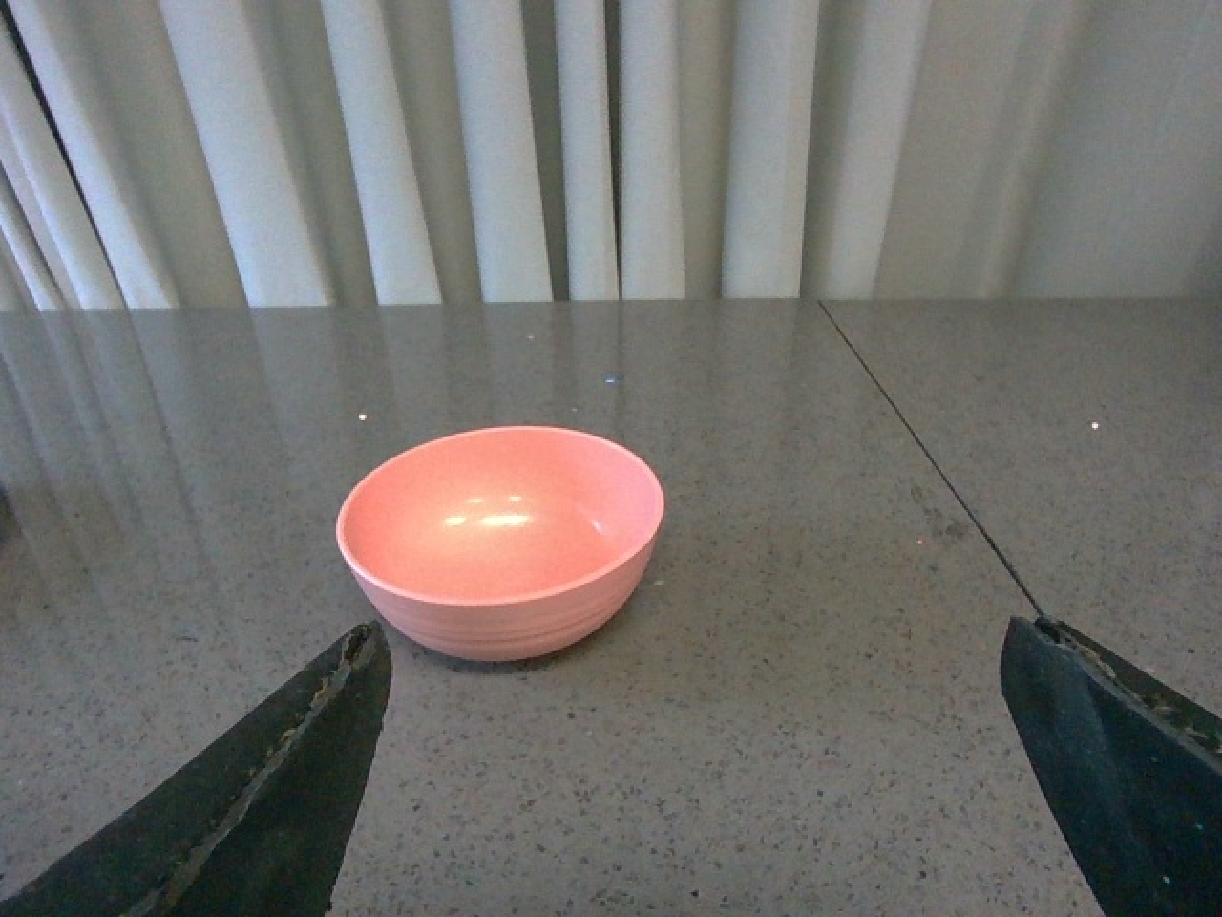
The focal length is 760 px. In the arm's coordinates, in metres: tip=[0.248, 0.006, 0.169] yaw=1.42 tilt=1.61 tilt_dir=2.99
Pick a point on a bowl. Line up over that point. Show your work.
Bowl: pixel (501, 537)
Where the gripper would land: below the image
Error right in the image ≈ -0.071 m
Error up in the image ≈ 0.249 m
Image right, in the arm's axes = (cos(yaw), sin(yaw)) = (cos(1.42), sin(1.42)) = (0.150, 0.989)
Image up, in the arm's axes = (-sin(yaw), cos(yaw)) = (-0.989, 0.150)
Move = error right * image right + error up * image up = -0.071 * (0.150, 0.989) + 0.249 * (-0.989, 0.150) = (-0.257, -0.033) m
New position = tip + move = (0.248, 0.006) + (-0.257, -0.033) = (-0.009, -0.027) m
Distance to move = sqrt((-0.257)^2 + (-0.033)^2) = 0.259 m
Lined up before moving (within 0.02 m)? 0.259 >= 0.02, so no
